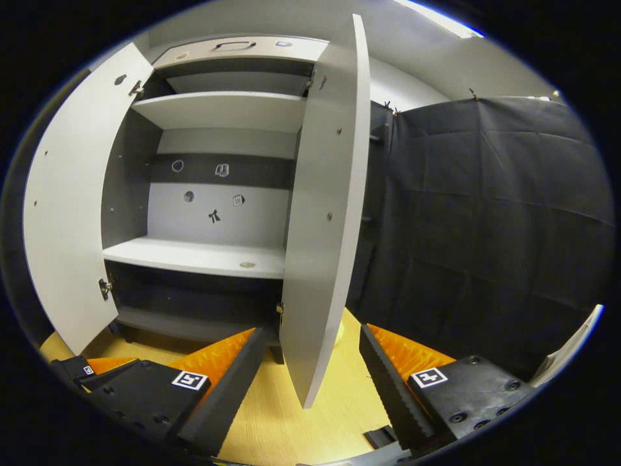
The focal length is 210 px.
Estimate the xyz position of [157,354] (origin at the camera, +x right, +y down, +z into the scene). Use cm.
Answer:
(-47.8, 42.6, 40.1)

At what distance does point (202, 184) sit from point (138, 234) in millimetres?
278

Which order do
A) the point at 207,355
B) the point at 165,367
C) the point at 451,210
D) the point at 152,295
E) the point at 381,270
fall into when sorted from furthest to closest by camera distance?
the point at 381,270, the point at 451,210, the point at 152,295, the point at 207,355, the point at 165,367

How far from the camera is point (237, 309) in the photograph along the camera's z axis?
1.910 feet

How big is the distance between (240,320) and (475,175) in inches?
42.56

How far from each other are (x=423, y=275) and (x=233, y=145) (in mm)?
989

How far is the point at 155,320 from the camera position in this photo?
0.41 m

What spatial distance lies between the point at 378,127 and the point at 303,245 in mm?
1129

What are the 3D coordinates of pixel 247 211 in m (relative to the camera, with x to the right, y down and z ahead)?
(-0.194, -0.074, 0.616)

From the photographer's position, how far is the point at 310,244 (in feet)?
0.88

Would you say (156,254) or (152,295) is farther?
(152,295)

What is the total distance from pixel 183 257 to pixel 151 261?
80 millimetres

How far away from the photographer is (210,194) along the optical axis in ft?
1.89

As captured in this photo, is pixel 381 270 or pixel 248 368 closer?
pixel 248 368

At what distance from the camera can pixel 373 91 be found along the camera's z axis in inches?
40.50

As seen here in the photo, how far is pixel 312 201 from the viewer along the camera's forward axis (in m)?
0.27

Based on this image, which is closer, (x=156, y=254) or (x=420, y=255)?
(x=156, y=254)

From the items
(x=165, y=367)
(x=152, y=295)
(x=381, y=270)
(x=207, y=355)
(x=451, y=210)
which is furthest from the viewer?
(x=381, y=270)

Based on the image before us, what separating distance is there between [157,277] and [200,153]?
52.1 cm

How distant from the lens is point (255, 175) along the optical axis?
0.60m

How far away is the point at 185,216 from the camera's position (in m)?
0.56

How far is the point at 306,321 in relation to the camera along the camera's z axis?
0.26m

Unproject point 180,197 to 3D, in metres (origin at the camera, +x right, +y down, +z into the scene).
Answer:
(-0.405, -0.128, 0.550)
